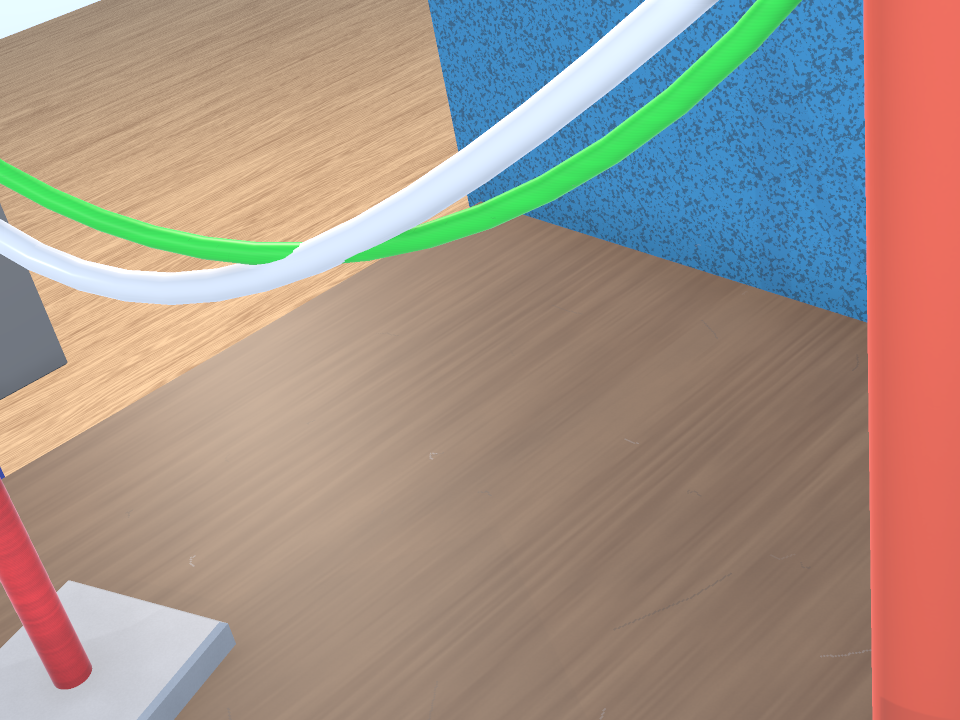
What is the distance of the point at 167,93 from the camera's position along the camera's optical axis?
3774mm

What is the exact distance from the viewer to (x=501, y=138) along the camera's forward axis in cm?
24.0

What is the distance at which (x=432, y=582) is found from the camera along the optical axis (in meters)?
0.496

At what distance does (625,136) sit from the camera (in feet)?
0.750

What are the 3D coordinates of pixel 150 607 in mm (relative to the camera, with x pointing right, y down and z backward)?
(-128, 96, -491)

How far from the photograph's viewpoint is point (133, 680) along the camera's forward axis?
459 millimetres

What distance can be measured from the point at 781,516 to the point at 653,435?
7.6cm

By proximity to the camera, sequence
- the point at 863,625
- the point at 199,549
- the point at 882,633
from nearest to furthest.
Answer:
1. the point at 882,633
2. the point at 863,625
3. the point at 199,549

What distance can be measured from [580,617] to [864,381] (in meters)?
0.181

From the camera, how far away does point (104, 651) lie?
474mm

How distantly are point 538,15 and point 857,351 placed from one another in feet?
0.783

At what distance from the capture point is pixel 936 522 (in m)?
0.232

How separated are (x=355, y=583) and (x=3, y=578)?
0.442 ft

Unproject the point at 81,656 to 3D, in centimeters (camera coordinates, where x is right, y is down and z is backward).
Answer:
(-14.5, 10.8, -46.0)

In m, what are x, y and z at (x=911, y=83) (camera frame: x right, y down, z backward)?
(0.064, -0.041, -0.189)

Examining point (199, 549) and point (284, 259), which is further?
point (199, 549)

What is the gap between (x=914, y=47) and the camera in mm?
186

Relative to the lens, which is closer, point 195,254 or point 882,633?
point 882,633

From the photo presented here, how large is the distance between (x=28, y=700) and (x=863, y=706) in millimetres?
293

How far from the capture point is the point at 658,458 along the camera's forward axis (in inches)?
21.10

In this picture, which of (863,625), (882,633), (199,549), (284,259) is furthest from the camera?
(199,549)

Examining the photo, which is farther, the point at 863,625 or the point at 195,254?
the point at 863,625

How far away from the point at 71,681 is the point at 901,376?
34.6 centimetres
